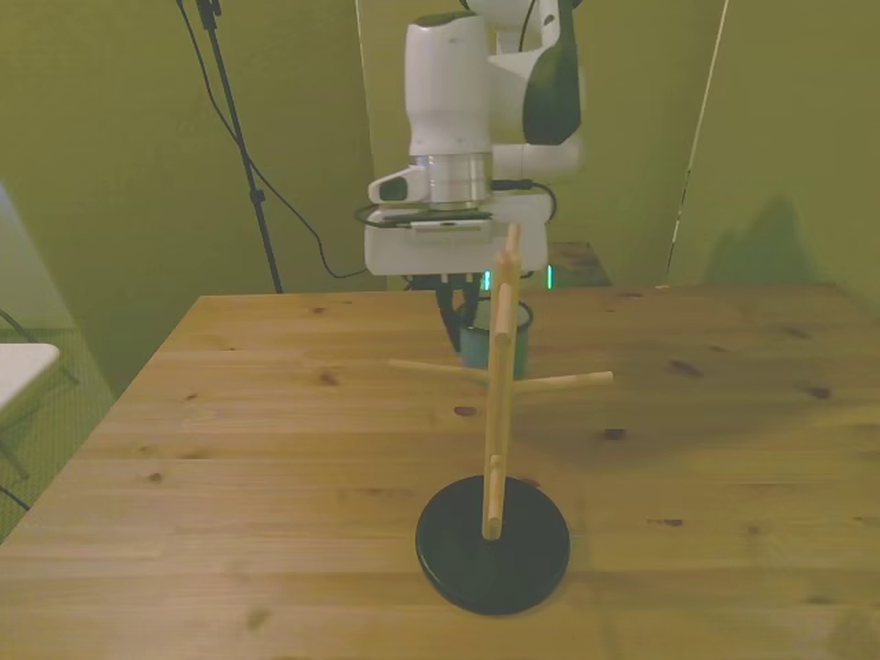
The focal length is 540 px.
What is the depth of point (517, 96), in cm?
56.2
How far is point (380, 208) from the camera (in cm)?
56.9
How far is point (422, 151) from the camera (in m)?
0.534
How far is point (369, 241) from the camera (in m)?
0.585
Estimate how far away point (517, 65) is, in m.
0.565
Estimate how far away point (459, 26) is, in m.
0.495
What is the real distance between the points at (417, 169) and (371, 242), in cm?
9.4
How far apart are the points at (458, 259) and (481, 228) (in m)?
0.041
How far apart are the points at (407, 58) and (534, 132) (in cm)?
15.4
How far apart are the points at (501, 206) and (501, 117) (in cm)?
10.0
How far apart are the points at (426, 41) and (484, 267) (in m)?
0.225
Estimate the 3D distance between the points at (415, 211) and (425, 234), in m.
0.030
